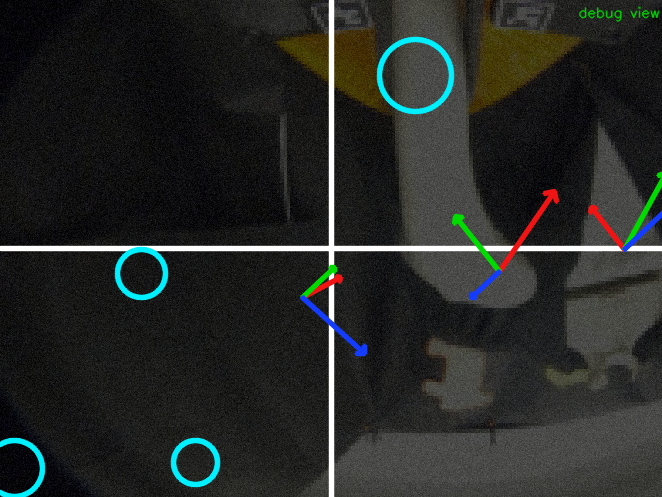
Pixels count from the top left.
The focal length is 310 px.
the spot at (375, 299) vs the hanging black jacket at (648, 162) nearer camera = hanging black jacket at (648, 162)
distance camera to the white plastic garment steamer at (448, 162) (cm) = 11
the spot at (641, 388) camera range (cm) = 43
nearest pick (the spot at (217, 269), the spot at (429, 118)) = spot at (429, 118)
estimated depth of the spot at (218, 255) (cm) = 58
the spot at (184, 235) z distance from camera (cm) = 52
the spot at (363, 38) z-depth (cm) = 8
